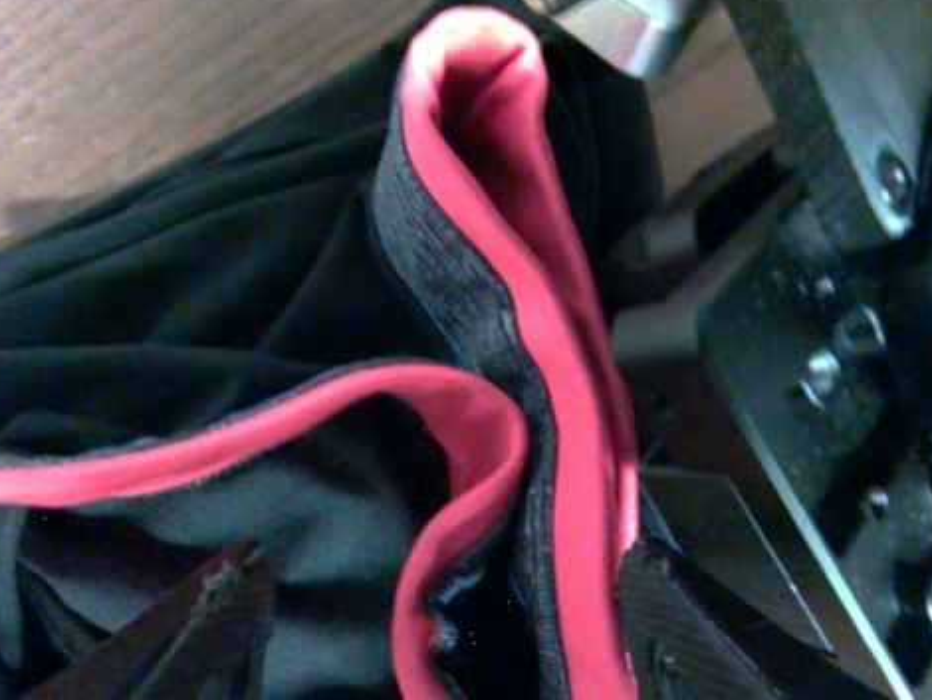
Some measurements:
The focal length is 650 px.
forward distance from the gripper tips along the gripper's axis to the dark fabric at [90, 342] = 8.6 centimetres.
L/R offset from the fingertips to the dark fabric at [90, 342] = 9.7 centimetres to the left.
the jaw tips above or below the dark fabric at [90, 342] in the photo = Below.
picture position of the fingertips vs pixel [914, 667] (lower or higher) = Higher.
